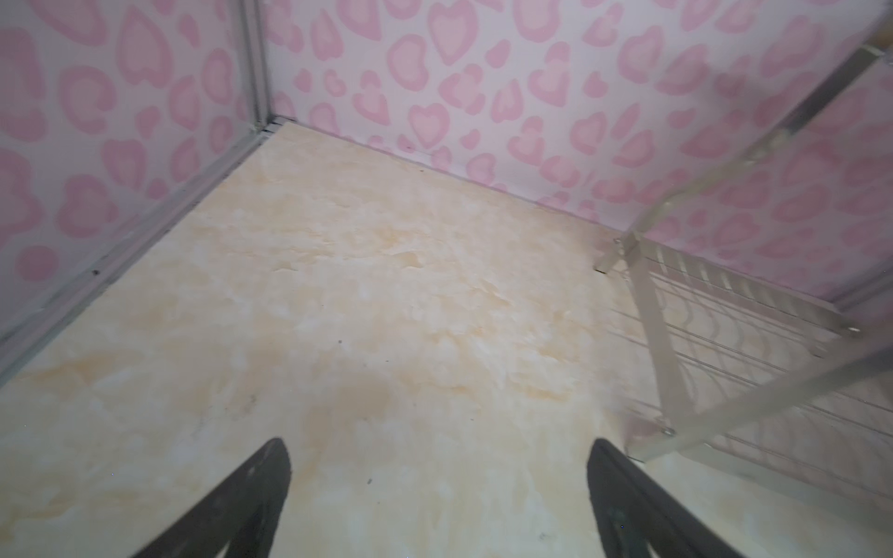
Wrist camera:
<question>How far does the hand need to go straight ahead to be even with the dish rack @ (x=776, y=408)? Give it in centimetres. Round it.</question>
<answer>About 10 centimetres</answer>
<question>Please say if the dish rack is on the left or right of the tool.</question>
<answer>Right</answer>
